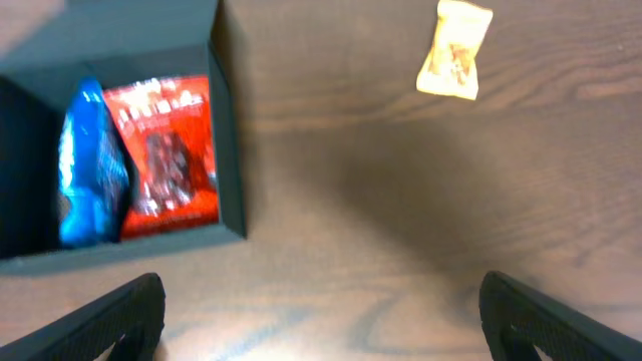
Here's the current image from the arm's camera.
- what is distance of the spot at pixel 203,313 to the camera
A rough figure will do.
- 12 inches.
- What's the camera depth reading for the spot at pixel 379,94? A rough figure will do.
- It's roughly 15 inches from the lens.
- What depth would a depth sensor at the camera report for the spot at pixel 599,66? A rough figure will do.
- Close to 15 inches.
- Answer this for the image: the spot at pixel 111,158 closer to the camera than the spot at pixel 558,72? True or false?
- True.
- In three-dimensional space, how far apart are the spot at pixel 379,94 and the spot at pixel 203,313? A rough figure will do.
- I get 12 inches.
